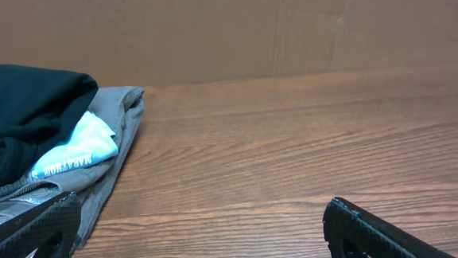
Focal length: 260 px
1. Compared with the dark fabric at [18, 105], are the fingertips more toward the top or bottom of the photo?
Bottom
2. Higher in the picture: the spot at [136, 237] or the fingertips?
The fingertips
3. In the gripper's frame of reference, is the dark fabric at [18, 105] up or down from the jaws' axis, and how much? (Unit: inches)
Down by 1.7 in
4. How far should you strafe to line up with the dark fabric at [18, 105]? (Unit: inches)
Left by 8.1 in
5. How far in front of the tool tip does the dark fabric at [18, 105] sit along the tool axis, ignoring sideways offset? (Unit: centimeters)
Approximately 18.8 cm
